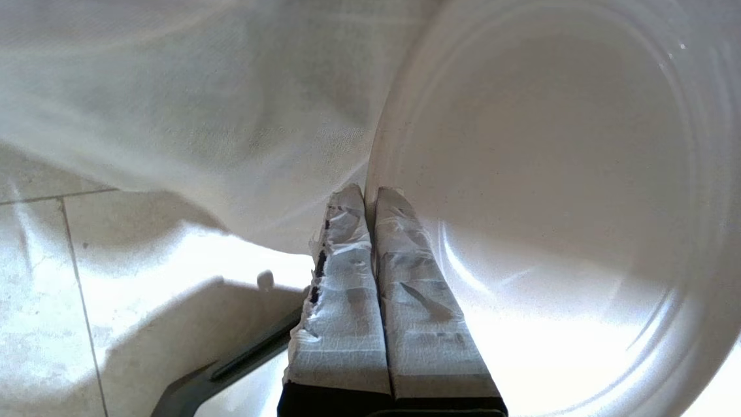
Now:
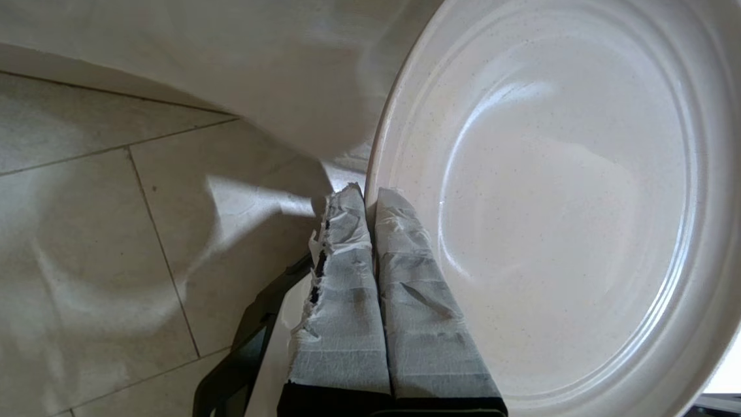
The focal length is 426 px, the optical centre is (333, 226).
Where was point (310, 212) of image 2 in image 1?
[254, 285]
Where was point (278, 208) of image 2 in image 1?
[219, 278]
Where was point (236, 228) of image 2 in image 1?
[172, 294]
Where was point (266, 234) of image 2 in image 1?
[203, 303]
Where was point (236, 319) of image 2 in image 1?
[157, 391]
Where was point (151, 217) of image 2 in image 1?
[77, 276]
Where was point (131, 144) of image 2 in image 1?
[66, 195]
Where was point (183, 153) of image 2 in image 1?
[124, 210]
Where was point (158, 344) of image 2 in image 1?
[64, 414]
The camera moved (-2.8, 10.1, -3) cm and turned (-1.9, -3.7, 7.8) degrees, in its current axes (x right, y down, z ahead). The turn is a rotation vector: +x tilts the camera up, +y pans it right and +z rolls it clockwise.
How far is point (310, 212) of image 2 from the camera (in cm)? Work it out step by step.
Same point in image 1: (254, 285)
Lens distortion: small
Corrected for the turn = (254, 285) rotated by (1.9, 3.7, -7.8) degrees = (290, 278)
Shift in y = 278 − 212 = 66 px
Pixels from centre = 278 − 226 = 52 px
Depth = (focal length × move down − pixels from centre × move ahead) ÷ shift = (426 × 10.1 − 52 × (-3)) ÷ 66 = (4302.6 − (-156)) ÷ 66 = 4458.6 ÷ 66 = 67.6 cm
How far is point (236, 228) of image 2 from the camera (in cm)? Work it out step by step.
Same point in image 1: (172, 294)
Lens distortion: small
Corrected for the turn = (172, 294) rotated by (1.9, 3.7, -7.8) degrees = (213, 297)
Shift in y = 297 − 228 = 69 px
Pixels from centre = 297 − 226 = 71 px
Depth = (focal length × move down − pixels from centre × move ahead) ÷ shift = (426 × 10.1 − 71 × (-3)) ÷ 69 = (4302.6 − (-213)) ÷ 69 = 4515.6 ÷ 69 = 65.4 cm
